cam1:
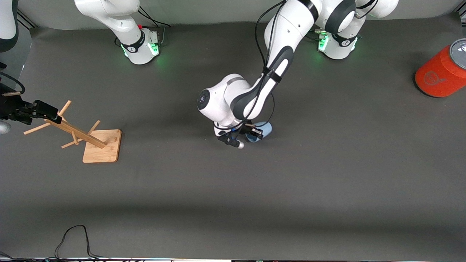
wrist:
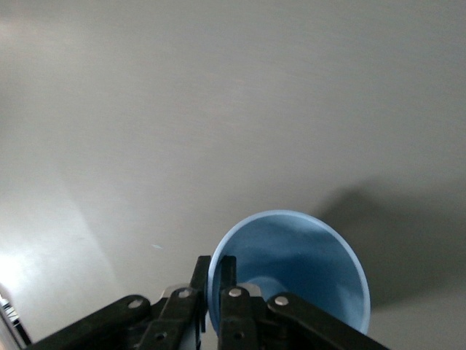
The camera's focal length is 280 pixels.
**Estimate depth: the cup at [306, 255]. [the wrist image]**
Approx. 179 mm

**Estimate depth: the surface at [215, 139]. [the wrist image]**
Approx. 235 mm

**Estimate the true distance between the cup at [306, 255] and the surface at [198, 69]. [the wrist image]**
Approx. 160 mm

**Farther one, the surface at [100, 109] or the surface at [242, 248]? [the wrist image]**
The surface at [100, 109]

